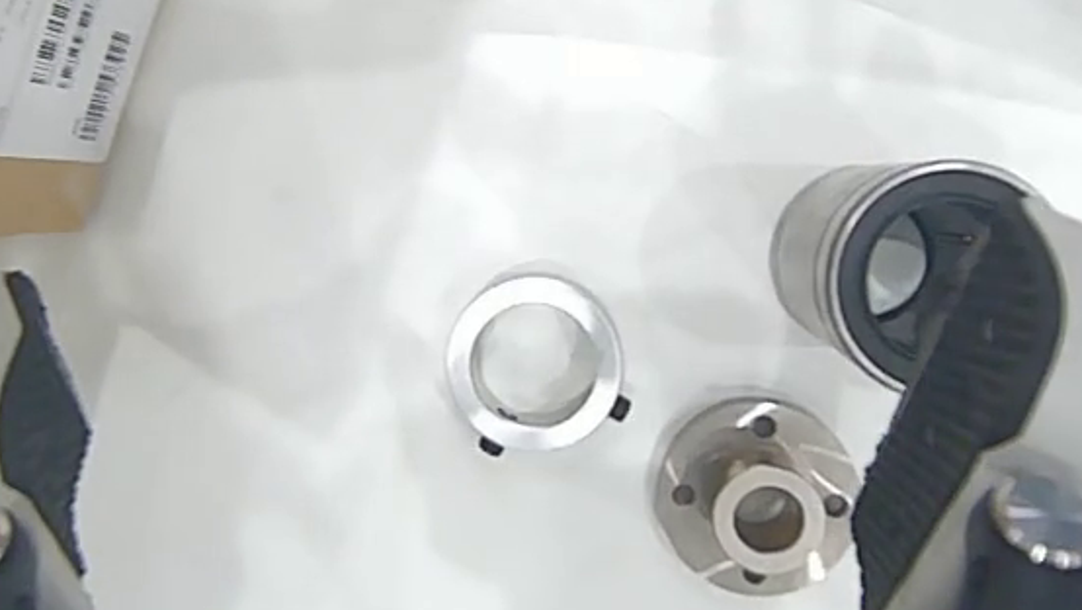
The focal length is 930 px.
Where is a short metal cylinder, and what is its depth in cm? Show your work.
Position in the image: (866, 239)
Endpoints: (820, 337), (928, 162)
Size in pixels = sqrt((928 - 820)**2 + (337 - 162)**2) = 206 px
Real size ~ 4.4 cm
Distance from the camera = focal length * real size / size in pixels = 930 * 4.4 / 206 = 19.9 cm
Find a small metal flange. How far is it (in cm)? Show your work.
Position in the image: (752, 489)
Endpoints: (740, 593), (770, 400)
Size in pixels = sqrt((770 - 740)**2 + (593 - 400)**2) = 195 px
Real size ~ 5.7 cm
Distance from the camera = focal length * real size / size in pixels = 930 * 5.7 / 195 = 27.2 cm
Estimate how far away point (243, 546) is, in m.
0.293
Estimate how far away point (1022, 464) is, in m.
0.081
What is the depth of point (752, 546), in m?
0.260
